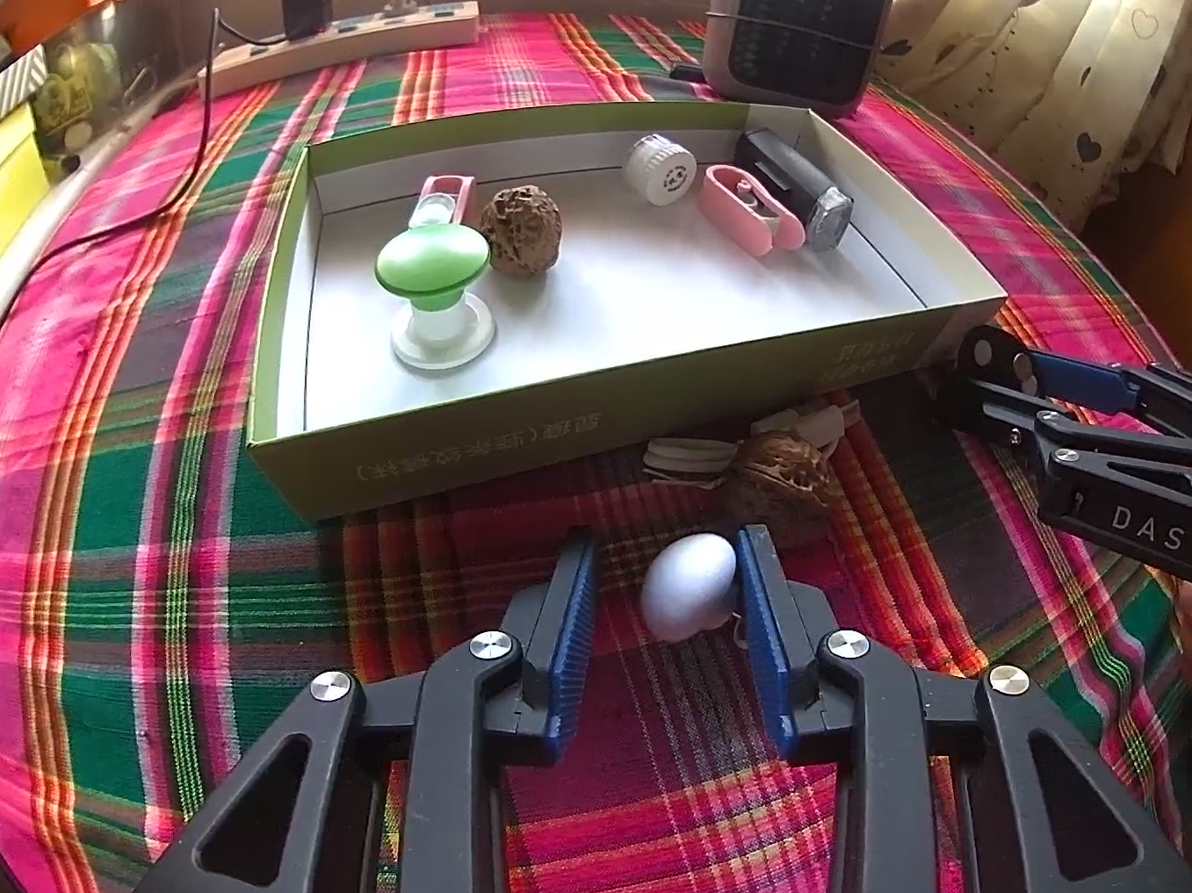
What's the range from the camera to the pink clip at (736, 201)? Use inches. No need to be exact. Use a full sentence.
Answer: In camera coordinates, the pink clip at (736, 201) has a depth of 8 inches.
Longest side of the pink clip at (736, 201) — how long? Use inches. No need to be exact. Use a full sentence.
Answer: End to end, the pink clip at (736, 201) spans about 2 inches.
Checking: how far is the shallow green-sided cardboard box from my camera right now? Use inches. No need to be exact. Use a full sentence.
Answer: From where the picture was taken, the shallow green-sided cardboard box is about 4 inches away.
